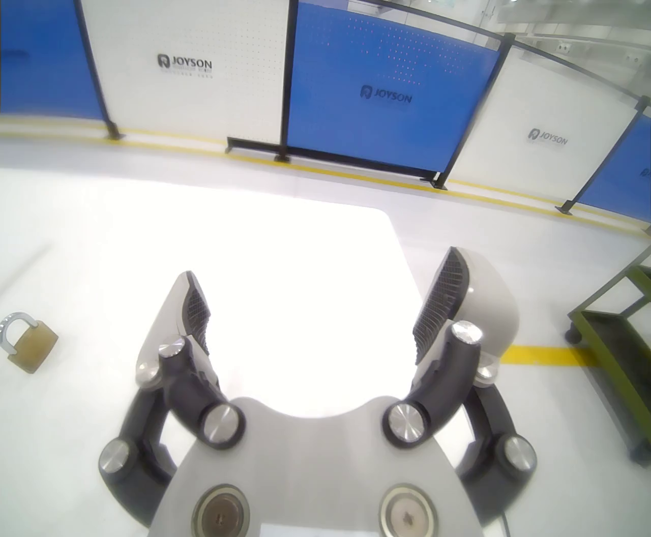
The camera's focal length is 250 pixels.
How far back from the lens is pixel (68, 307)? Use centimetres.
27.9 centimetres

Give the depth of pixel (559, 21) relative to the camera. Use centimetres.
159.8 centimetres

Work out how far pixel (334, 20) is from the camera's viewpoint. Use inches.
57.6 inches

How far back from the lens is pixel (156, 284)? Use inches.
12.8 inches

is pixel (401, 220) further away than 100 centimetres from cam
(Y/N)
Y

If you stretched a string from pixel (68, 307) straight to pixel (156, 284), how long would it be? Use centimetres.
10.1 centimetres

